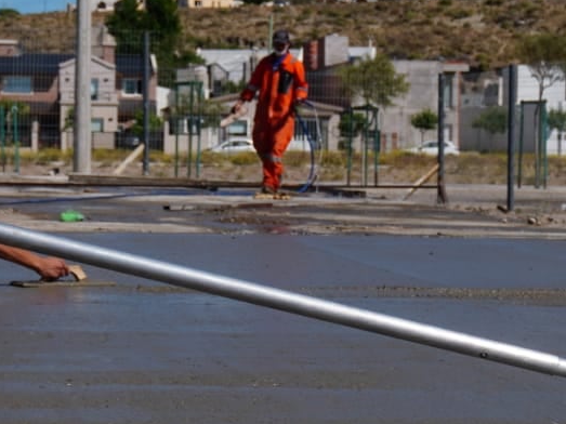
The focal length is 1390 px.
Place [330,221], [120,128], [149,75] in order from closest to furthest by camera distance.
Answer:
[330,221] → [149,75] → [120,128]

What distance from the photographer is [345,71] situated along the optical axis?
60.6m

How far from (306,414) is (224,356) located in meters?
1.03

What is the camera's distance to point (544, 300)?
8.17m

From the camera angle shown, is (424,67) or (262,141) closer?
(262,141)

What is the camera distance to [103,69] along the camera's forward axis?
145 ft

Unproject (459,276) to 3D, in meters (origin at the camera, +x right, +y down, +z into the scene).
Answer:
(1.16, 0.42, 9.26)

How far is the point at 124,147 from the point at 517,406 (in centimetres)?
3843

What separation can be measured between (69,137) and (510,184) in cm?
2261

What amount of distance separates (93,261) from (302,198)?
14.0m

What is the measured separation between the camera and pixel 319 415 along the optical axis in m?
4.95

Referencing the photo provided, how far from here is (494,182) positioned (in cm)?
2966

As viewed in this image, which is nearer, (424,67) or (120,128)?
(120,128)

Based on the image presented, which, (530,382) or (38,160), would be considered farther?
(38,160)

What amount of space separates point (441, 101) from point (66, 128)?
16.0 metres

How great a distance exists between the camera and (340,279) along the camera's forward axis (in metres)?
8.77

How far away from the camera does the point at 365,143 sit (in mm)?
23522

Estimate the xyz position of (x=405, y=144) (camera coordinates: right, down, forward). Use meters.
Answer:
(5.35, -2.97, 61.23)

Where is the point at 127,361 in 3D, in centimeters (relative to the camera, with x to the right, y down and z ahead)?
(-64, 62, 573)

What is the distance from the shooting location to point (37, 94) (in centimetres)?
3057

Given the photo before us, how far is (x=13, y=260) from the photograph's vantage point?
7.70 meters

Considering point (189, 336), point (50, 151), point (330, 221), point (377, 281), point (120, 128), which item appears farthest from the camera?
point (120, 128)

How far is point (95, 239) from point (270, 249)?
1.36 m
